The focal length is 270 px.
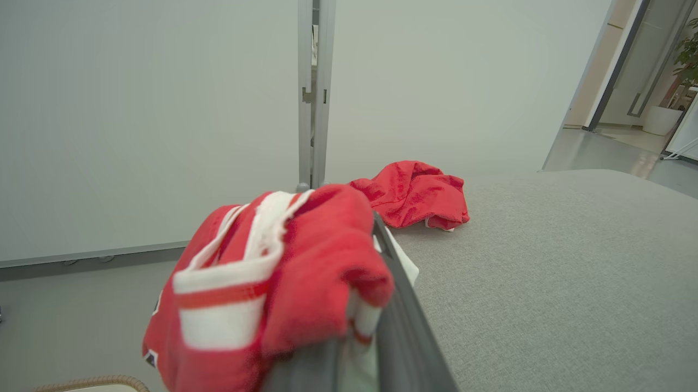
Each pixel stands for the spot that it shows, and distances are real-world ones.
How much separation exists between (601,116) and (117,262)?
4.452 m

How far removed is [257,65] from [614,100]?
4.175m

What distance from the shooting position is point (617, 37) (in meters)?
2.680

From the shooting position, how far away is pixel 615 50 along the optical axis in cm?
275.1

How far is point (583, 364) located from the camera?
9.41 inches

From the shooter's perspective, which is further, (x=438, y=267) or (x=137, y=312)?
(x=137, y=312)

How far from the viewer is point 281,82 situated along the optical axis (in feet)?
2.142

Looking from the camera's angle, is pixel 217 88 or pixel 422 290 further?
pixel 217 88

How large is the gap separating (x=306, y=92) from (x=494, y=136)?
670mm

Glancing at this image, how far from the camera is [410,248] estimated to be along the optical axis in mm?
368

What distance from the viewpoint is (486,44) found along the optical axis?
2.511ft

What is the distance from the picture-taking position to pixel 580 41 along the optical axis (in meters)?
0.858

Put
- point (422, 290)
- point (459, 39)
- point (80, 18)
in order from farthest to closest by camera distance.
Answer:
point (459, 39)
point (80, 18)
point (422, 290)

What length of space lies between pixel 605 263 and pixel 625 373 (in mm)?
183

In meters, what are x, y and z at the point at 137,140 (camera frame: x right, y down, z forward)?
(-0.487, -0.128, 0.604)

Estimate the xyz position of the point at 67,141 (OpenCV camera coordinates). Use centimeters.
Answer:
(-61.6, -12.0, 55.8)

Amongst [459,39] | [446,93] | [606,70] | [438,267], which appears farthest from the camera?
[606,70]

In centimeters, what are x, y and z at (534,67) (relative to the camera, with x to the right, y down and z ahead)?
(60.2, -41.7, 85.3)

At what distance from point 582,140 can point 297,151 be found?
3406 mm

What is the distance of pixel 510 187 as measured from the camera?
566 mm

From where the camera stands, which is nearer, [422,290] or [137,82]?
[422,290]

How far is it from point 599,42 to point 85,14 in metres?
1.436

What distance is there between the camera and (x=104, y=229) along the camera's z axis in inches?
26.37
